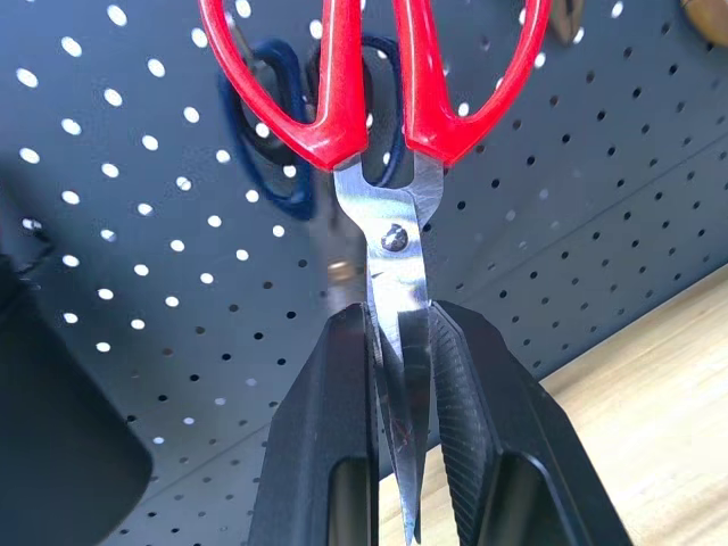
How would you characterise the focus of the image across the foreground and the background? The foreground is reasonably sharp, while some of the items in the background are blurred.
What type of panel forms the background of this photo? A dark grey pegboard
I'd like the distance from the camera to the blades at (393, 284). 9.9 centimeters.
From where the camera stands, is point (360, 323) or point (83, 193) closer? Point (360, 323).
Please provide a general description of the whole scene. A pair of scissors with red handles is positioned between the two black jaws of a gripper, with its blades pointing toward the bottom of the view. Behind it is a dark grey perforated panel, in front of which a blurry item with dark blue looped handles can be seen. A pale wood-grained surface appears at the lower right, and a dark object is at the left edge.
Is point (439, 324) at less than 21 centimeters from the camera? Yes.
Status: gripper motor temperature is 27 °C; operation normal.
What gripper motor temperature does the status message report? The status message reports a gripper motor temperature of 27 °C.
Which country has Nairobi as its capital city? Nairobi is the capital city of Kenya.
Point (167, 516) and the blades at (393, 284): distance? 32.7 centimeters.
